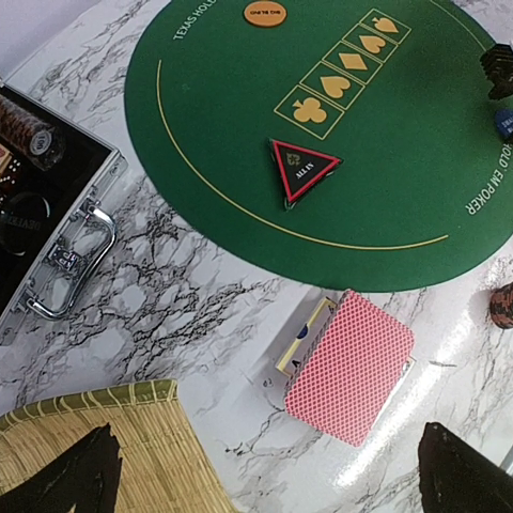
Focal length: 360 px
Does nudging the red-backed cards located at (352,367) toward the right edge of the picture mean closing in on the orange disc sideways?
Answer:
no
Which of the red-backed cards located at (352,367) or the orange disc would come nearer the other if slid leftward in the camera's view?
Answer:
the red-backed cards
